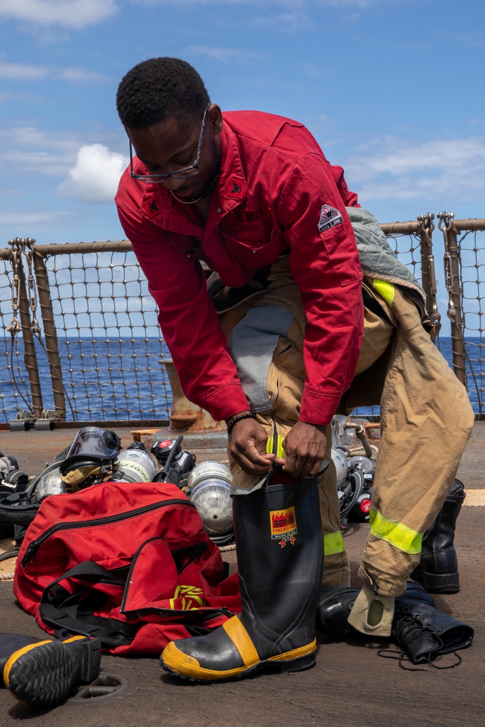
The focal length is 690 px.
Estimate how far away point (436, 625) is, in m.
2.170
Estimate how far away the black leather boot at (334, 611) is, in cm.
231.6
